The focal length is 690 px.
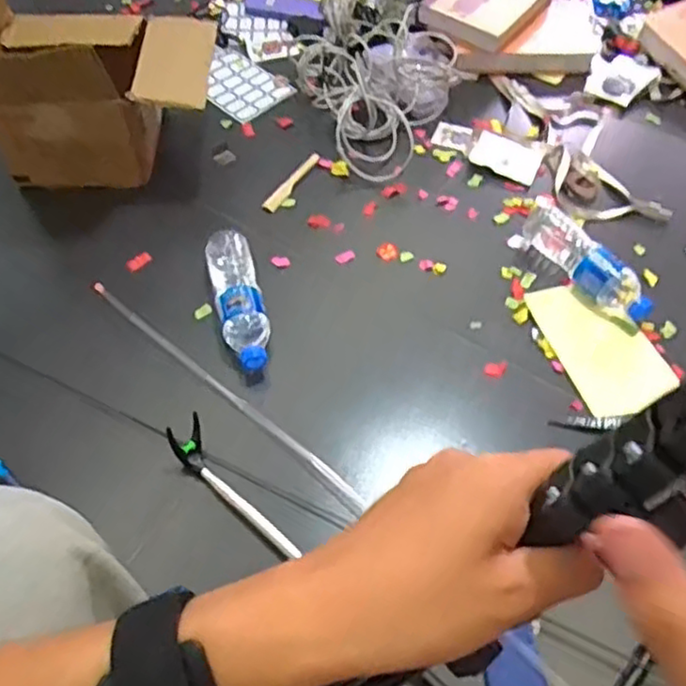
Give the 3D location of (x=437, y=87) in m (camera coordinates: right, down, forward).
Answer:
(0.158, -0.426, 1.152)

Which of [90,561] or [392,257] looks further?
[392,257]

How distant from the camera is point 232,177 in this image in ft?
3.611

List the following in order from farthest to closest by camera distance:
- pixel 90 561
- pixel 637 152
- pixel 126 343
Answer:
pixel 637 152, pixel 126 343, pixel 90 561

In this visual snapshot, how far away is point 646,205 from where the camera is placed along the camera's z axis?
3.419ft

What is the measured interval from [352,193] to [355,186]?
0.048 ft

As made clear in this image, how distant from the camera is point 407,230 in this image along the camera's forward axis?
1.039 m

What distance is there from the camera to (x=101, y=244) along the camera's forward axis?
101.5cm

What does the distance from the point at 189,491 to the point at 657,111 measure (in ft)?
3.287

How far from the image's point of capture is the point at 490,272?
99.0cm

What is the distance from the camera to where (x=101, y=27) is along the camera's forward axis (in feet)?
3.715

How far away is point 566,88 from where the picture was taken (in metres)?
1.235

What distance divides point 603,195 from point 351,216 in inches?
15.44

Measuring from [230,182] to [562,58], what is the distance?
657 mm

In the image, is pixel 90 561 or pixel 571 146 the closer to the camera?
pixel 90 561

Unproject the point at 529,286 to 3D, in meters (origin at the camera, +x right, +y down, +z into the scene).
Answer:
(0.262, -0.080, 0.972)

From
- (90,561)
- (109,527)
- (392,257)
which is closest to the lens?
(90,561)

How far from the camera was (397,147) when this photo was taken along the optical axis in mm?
1111

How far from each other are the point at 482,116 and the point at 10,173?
754mm

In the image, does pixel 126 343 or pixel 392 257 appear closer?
pixel 126 343

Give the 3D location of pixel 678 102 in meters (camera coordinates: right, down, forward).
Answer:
(0.576, -0.412, 1.184)

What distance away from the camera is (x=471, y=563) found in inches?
9.44

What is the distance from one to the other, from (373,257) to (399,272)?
0.045 meters
